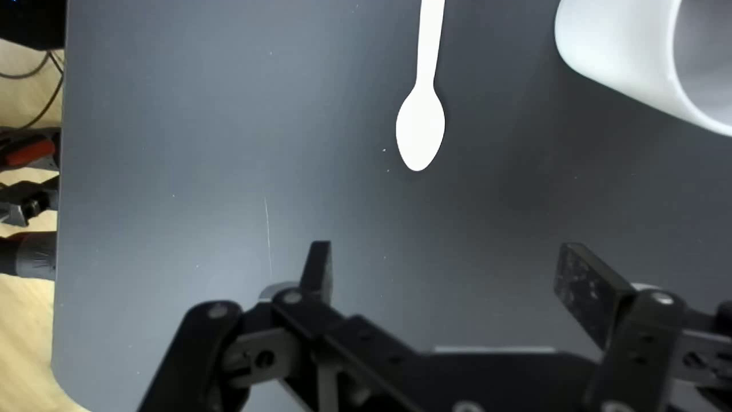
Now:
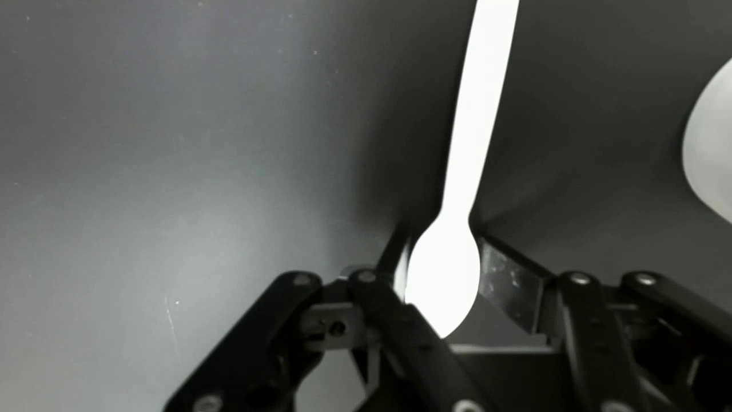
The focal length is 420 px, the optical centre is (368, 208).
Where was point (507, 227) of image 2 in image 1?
[461, 95]
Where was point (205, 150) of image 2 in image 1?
[282, 59]
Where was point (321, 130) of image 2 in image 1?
[348, 41]
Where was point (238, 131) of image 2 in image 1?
[301, 45]
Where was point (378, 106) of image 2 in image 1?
[380, 24]
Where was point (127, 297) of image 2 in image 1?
[234, 162]
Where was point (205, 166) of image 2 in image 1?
[282, 69]
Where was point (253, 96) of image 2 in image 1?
[309, 24]
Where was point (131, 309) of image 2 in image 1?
[235, 171]
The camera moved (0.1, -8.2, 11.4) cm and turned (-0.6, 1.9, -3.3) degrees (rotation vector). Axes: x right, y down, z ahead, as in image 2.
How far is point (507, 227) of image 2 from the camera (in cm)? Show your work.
Same point in image 1: (461, 95)
Lens distortion: small
Corrected for the turn = (461, 95) rotated by (0.6, -1.9, 3.3) degrees = (453, 96)
Shift in y = 96 − 227 = -131 px
Pixels from centre = 96 − 208 = -112 px
Depth = (focal length × move down − pixels from centre × move ahead) / shift = (420 × (-8.2) − (-112) × 11.4) / (-131) = (-3444 − (-1276.8)) / (-131) = -2167.2 / (-131) = 16.5 cm
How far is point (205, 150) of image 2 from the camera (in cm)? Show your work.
Same point in image 1: (282, 59)
Lens distortion: small
Corrected for the turn = (282, 59) rotated by (0.6, -1.9, 3.3) degrees = (276, 48)
Shift in y = 48 − 150 = -102 px
Pixels from centre = 48 − 208 = -160 px
Depth = (focal length × move down − pixels from centre × move ahead) / shift = (420 × (-8.2) − (-160) × 11.4) / (-102) = (-3444 − (-1824)) / (-102) = -1620 / (-102) = 15.9 cm
